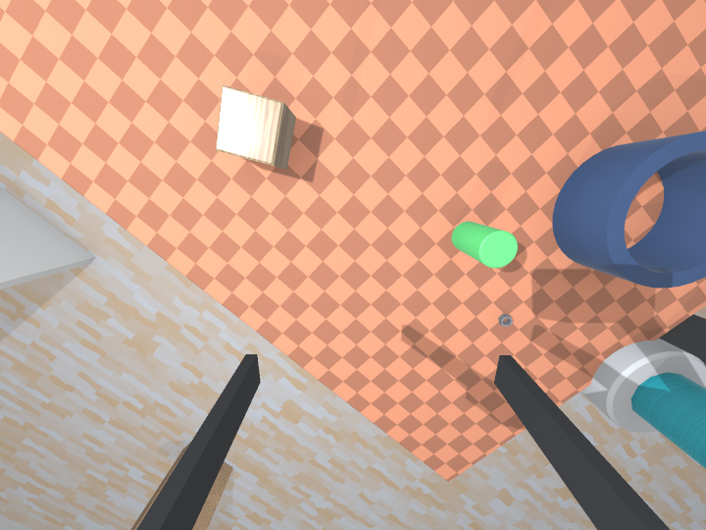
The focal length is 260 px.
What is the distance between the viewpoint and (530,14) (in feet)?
0.58

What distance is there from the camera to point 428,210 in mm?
212

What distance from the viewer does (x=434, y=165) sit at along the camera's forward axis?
0.665 ft

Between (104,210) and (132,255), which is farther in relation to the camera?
(132,255)

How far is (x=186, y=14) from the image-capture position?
17.6 centimetres

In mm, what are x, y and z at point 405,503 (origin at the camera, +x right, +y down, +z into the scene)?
(273, 1240, 1368)

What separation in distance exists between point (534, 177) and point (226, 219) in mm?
247

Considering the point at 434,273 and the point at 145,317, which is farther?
the point at 145,317

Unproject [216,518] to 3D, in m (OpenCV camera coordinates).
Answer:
(-0.727, 1.348, 1.401)

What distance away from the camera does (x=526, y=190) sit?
0.21 m

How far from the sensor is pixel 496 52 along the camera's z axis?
0.598 feet

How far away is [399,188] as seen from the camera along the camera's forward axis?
0.21 m

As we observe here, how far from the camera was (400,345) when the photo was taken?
0.25 metres

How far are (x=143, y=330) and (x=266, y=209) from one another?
1.22 metres

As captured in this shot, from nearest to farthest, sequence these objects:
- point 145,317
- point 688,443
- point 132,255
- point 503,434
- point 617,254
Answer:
1. point 617,254
2. point 688,443
3. point 503,434
4. point 132,255
5. point 145,317

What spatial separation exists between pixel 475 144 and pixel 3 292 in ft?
5.61

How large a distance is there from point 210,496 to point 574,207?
162.1 cm
